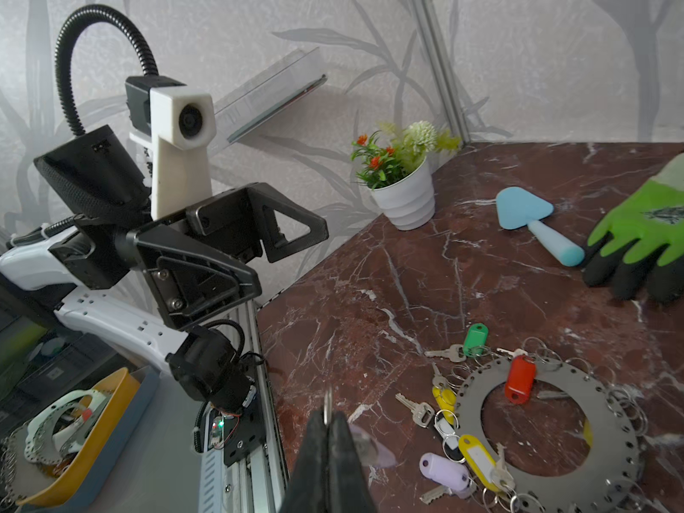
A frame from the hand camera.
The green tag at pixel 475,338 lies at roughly 38 cm from the camera.
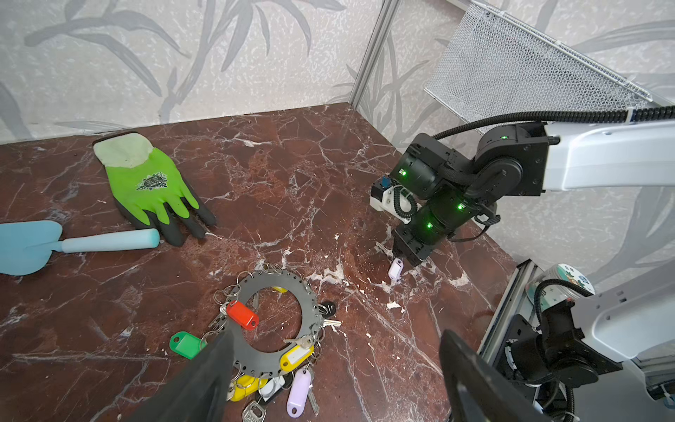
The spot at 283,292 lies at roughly 38 cm from the camera.
